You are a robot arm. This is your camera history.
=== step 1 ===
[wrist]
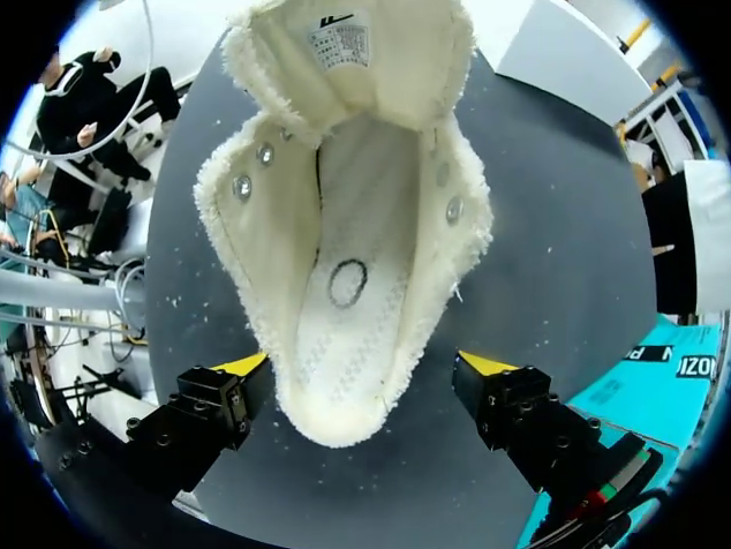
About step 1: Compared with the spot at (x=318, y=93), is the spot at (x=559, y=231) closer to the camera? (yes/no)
No.
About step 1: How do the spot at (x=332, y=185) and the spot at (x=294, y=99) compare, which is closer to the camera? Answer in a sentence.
That's the spot at (x=294, y=99).
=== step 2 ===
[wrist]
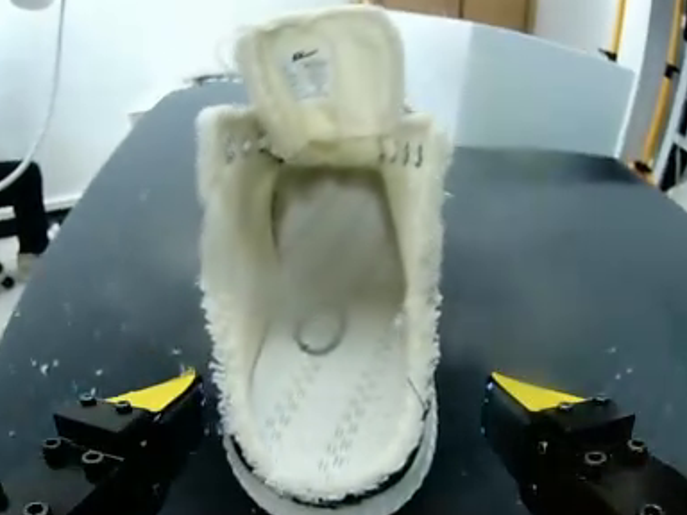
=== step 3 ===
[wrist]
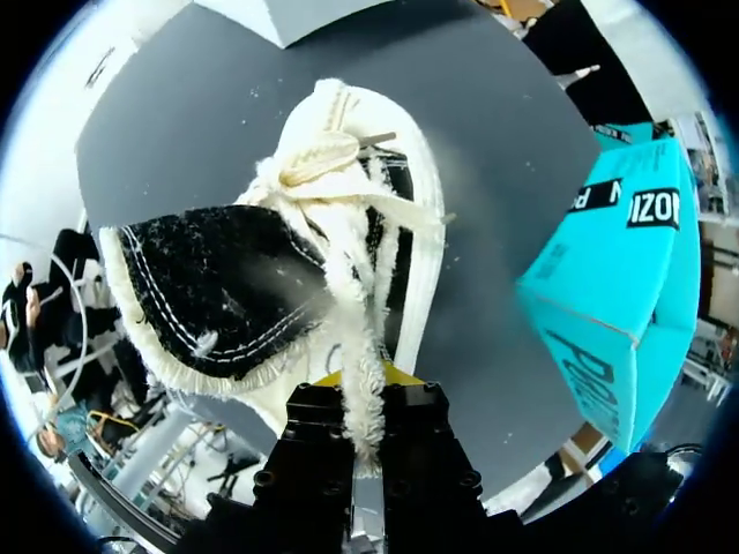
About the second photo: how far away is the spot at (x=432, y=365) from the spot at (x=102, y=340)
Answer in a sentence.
It comes to 16.2 cm.
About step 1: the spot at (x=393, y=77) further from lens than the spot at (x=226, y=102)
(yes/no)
No.
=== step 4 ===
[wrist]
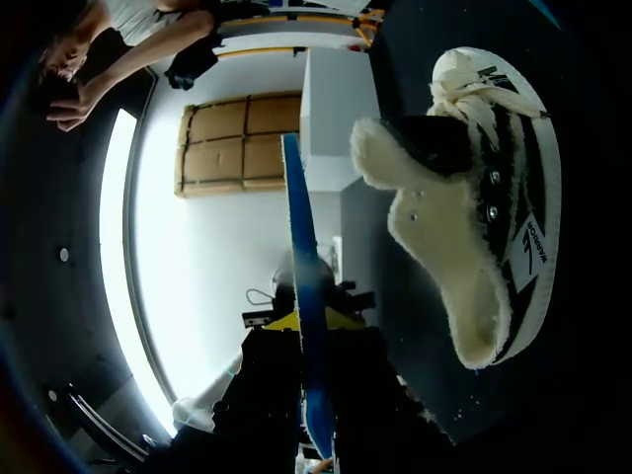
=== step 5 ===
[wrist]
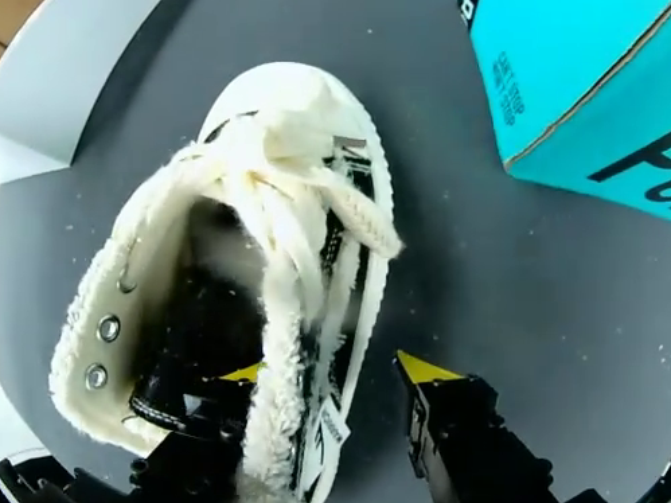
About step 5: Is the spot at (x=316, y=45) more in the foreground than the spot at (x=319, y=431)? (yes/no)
No.
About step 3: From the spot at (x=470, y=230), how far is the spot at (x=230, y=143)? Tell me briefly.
Roughly 25.4 cm in a straight line.
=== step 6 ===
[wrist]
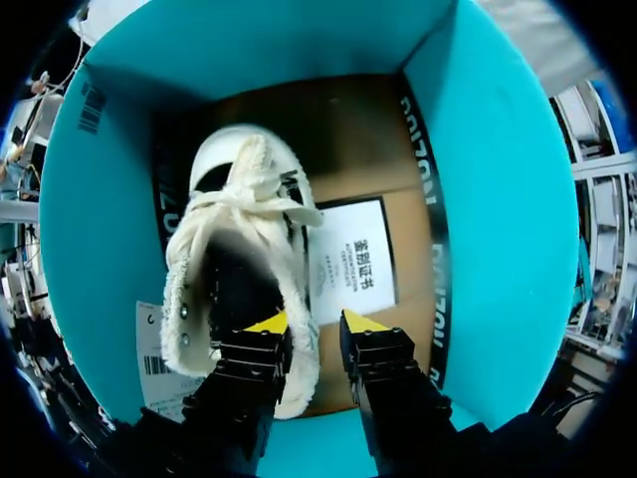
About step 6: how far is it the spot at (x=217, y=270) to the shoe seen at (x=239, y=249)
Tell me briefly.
Approximately 2.1 cm.
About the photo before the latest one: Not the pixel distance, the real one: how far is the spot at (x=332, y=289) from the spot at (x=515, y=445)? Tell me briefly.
Best guess: 7.5 cm.
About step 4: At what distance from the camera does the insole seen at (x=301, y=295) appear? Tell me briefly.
Roughly 7.7 cm from the viewpoint.
